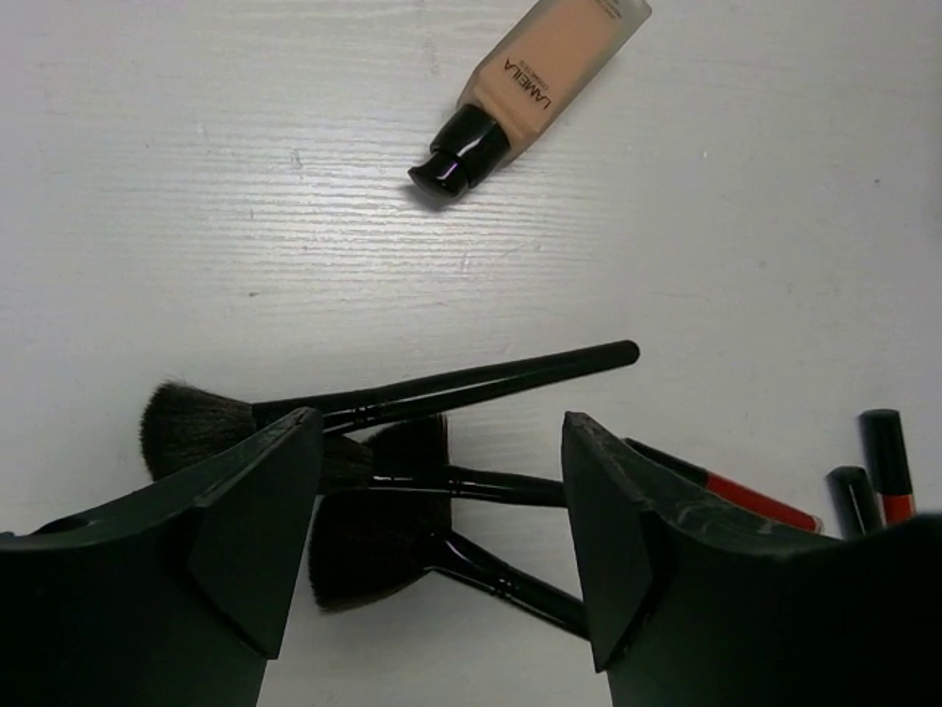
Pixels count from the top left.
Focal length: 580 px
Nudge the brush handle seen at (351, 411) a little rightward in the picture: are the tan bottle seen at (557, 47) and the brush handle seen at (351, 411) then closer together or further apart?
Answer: closer together
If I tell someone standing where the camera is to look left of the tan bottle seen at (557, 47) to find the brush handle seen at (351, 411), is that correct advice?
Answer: yes
